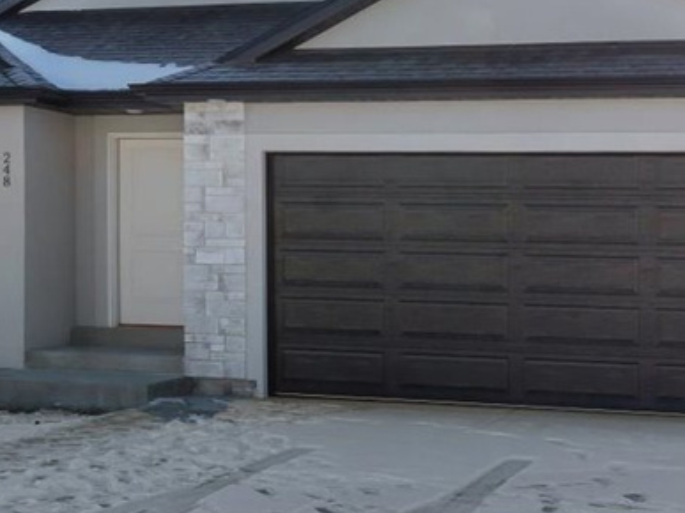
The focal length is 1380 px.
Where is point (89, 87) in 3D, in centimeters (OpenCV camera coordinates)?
(-265, -177, 1436)

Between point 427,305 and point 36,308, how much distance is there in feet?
13.6

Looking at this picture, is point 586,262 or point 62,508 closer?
point 62,508

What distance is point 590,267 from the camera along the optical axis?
1231cm

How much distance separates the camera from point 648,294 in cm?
1214

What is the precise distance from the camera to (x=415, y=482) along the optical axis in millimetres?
9349

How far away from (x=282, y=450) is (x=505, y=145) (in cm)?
369

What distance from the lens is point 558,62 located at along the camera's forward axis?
1236cm

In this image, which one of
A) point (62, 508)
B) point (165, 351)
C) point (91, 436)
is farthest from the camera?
point (165, 351)

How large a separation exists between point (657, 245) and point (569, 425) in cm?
179

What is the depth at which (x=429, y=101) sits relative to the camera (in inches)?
496

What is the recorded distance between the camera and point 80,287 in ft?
49.2

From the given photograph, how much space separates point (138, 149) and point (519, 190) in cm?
454

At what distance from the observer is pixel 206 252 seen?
1324 centimetres

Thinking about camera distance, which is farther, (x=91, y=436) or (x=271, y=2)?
(x=271, y=2)

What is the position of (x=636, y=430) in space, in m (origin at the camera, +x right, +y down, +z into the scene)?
(2.40, 1.42, 11.42)

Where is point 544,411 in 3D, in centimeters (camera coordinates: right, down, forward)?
(179, 138, 1240)

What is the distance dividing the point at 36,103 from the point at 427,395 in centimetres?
494

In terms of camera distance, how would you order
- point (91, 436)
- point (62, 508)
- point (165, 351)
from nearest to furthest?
point (62, 508) < point (91, 436) < point (165, 351)

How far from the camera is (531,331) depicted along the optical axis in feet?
40.9

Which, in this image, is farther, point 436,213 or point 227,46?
point 227,46

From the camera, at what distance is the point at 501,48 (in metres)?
12.7

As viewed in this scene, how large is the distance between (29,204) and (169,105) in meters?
1.75
